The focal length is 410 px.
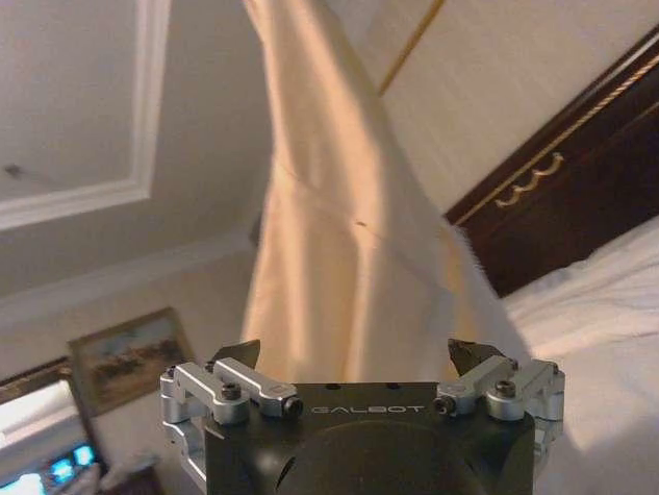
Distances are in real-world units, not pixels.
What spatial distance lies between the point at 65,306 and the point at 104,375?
654mm

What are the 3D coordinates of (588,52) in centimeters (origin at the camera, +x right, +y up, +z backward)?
(95.5, 71.8, -150.1)

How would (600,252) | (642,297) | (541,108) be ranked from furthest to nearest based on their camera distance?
(541,108) > (600,252) > (642,297)

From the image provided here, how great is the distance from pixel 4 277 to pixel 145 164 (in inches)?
52.42

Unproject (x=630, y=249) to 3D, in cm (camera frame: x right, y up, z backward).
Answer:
(67.0, -0.4, -89.9)

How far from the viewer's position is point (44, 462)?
274.0cm

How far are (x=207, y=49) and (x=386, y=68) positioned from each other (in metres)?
0.958

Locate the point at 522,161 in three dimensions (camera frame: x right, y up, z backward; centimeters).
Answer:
(82.4, 37.0, -174.4)

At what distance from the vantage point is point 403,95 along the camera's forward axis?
7.244ft

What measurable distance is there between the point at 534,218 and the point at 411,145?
2.559ft

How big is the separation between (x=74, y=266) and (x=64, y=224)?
0.623 metres

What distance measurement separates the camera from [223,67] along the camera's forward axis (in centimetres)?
231.6

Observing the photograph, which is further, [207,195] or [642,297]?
[207,195]

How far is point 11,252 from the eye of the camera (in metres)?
2.701

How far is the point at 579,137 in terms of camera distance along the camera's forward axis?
1551 mm

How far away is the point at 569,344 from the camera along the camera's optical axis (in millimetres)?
692

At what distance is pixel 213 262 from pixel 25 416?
6.097ft

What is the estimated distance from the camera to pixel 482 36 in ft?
5.880

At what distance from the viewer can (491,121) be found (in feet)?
6.096

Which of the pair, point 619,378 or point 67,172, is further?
point 67,172

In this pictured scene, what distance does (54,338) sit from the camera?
314.6 centimetres

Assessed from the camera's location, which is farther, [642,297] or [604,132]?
[604,132]

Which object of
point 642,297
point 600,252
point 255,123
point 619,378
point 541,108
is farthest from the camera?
point 255,123
